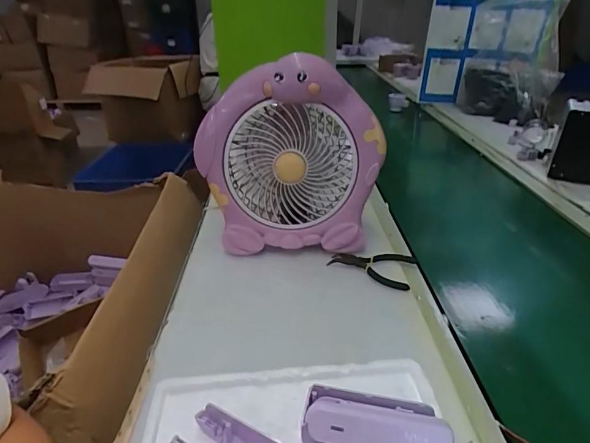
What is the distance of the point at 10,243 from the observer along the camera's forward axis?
3.456 ft

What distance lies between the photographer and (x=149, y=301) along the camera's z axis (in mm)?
758

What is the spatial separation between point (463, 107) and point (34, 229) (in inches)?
53.73

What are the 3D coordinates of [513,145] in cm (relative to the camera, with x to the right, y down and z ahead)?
(57.8, -20.0, 112.2)

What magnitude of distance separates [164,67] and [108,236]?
1.692 metres

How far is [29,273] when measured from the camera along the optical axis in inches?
42.00

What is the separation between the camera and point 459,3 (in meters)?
1.542

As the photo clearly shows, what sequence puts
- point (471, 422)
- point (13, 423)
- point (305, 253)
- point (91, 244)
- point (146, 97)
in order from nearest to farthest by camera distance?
point (13, 423) → point (471, 422) → point (305, 253) → point (91, 244) → point (146, 97)

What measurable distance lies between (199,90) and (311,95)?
2002mm

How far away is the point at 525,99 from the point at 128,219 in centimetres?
120.0

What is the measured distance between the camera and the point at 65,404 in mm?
440

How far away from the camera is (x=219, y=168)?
1.924ft

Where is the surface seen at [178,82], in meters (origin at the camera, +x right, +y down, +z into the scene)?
(-0.654, -0.778, 2.378)

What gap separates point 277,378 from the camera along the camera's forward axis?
0.407 m

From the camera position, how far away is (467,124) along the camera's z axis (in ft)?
4.743

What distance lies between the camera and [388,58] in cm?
226.1

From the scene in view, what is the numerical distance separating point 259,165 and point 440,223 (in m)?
1.201

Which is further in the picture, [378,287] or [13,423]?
[378,287]

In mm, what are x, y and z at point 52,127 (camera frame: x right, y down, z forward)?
(-1239, -478, 2169)

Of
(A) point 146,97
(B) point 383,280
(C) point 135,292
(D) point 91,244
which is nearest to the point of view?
(B) point 383,280

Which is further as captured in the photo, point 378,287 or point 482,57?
point 482,57

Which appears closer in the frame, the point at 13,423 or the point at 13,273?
the point at 13,423

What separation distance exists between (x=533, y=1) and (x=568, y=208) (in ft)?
3.259
